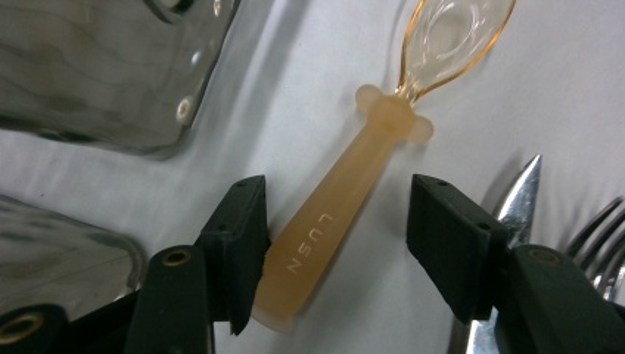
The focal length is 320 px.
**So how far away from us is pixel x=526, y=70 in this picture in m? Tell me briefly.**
Pixel x=526, y=70 sits 0.112m from the camera.

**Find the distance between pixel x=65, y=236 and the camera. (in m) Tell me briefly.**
Pixel x=65, y=236 appears at a camera distance of 0.090m.

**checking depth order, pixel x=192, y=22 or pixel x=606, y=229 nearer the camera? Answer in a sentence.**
Comparing how far pixel x=192, y=22 and pixel x=606, y=229 are from the camera, the nearer is pixel x=192, y=22.

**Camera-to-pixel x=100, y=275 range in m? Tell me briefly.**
Looking through the camera, pixel x=100, y=275 is about 0.086m away.

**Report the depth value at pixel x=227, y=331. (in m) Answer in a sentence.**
As far as I can tell, pixel x=227, y=331 is 0.101m from the camera.

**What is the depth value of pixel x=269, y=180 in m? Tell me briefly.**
The distance from the camera to pixel x=269, y=180 is 0.109m.

